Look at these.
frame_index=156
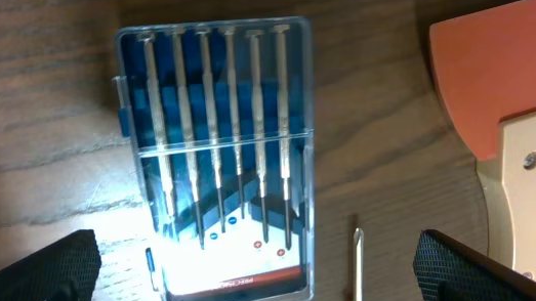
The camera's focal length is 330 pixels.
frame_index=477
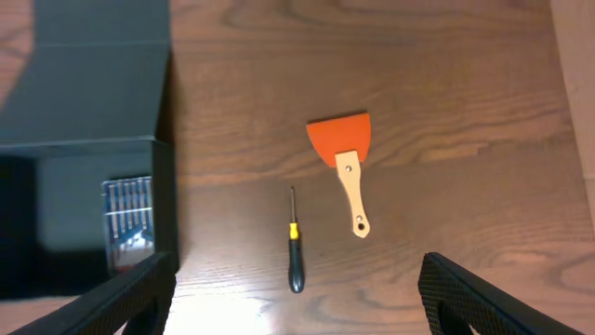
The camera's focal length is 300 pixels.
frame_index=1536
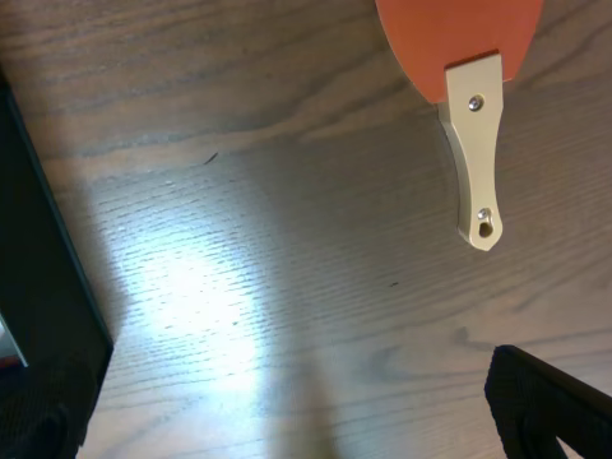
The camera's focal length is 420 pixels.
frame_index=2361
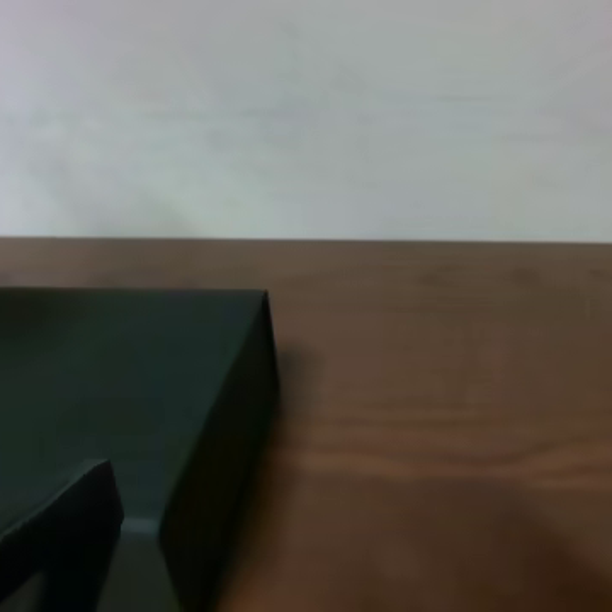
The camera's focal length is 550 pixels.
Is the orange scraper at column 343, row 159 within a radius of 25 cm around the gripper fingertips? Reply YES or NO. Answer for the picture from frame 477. NO
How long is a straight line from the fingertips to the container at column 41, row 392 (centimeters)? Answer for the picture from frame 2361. The gap from the gripper tips to the container at column 41, row 392 is around 23.8 cm.
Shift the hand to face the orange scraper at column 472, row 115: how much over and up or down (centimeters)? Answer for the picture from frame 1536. For a straight-on approach to the orange scraper at column 472, row 115, shift the end effector 10.9 cm right and 3.0 cm up.
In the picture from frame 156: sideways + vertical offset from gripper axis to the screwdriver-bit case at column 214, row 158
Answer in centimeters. In the wrist camera view, aligning the jaws with the screwdriver-bit case at column 214, row 158 takes a move of 1.7 cm left and 0.5 cm up.
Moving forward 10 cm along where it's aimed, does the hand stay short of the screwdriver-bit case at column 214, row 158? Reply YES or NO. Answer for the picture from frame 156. NO
